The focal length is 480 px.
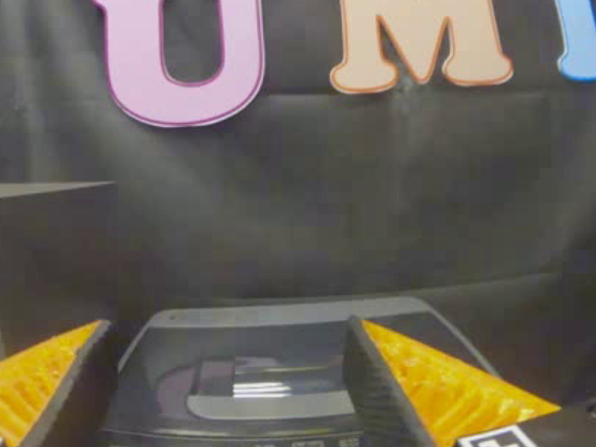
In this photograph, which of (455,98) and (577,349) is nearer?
(455,98)

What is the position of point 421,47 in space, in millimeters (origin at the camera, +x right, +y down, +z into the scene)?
(46, -71, 158)

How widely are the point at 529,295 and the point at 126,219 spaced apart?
16.8 centimetres

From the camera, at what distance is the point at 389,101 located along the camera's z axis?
0.532ft

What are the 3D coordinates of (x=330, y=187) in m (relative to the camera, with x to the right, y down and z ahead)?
(0.012, -0.014, 0.168)

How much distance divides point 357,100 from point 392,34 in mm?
31

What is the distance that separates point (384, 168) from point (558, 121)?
0.079m

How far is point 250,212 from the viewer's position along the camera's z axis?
167 millimetres

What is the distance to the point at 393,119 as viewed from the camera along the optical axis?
0.164 m

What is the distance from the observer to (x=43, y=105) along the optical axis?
15.4cm

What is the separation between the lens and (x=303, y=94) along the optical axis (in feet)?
0.523

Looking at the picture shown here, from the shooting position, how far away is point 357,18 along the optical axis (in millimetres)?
156

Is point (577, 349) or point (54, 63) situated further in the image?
point (577, 349)

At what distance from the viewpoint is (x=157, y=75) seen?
15.5cm

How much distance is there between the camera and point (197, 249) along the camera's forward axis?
0.169 metres

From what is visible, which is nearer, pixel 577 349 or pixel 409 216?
pixel 409 216

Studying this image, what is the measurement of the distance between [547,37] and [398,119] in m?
0.080

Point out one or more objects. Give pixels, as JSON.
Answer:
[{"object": "lid", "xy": [250, 355]}]
